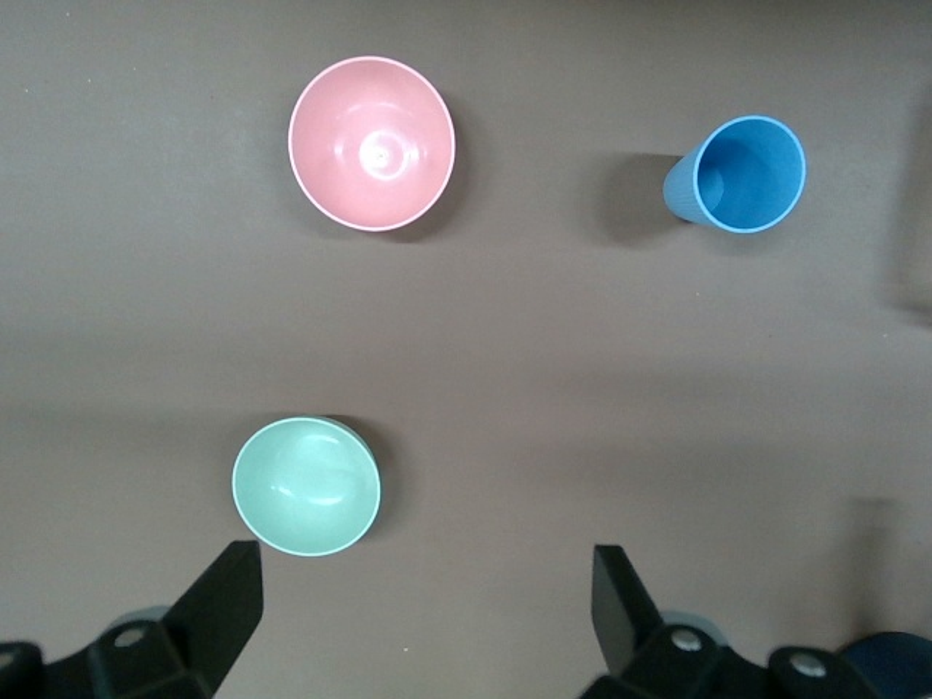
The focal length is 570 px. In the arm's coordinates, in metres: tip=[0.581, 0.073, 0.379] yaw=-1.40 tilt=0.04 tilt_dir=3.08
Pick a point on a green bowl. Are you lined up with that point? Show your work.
Green bowl: at (306, 474)
Going straight down, the gripper lands at: (458, 351)
Gap right in the image ≈ -0.152 m
Gap up in the image ≈ -0.120 m
Image right, in the arm's axes = (cos(yaw), sin(yaw)) = (cos(-1.40), sin(-1.40)) = (0.170, -0.985)
Image up, in the arm's axes = (-sin(yaw), cos(yaw)) = (0.985, 0.170)
Move = gap right · image right + gap up · image up = -0.152 · (0.170, -0.985) + (-0.120) · (0.985, 0.170) = (-0.144, 0.129) m
Target = tip + move = (0.581, 0.073) + (-0.144, 0.129) = (0.437, 0.202) m
Length of the move = √((-0.144)² + 0.129²) = 0.193 m
Lined up (within 0.02 m)? 0.193 ≥ 0.02, so no
